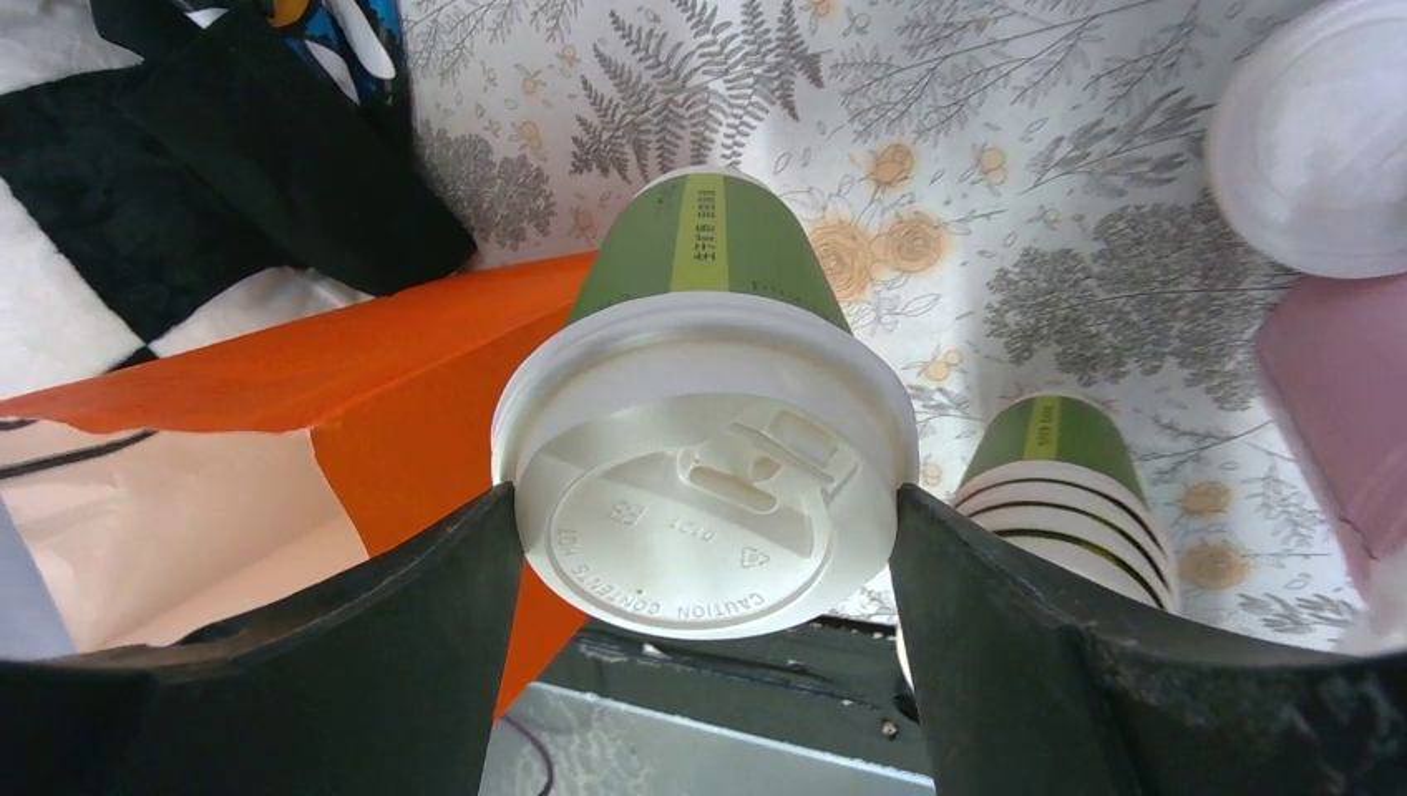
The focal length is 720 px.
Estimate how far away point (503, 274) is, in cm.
41.7
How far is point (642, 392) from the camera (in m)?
0.123
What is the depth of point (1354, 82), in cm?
23.4
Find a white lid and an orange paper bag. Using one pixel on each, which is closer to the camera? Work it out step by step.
White lid: at (705, 435), depth ≈ 12.8 cm
Orange paper bag: at (319, 418), depth ≈ 18.3 cm
Comparison: 12.8 < 18.3
Answer: white lid
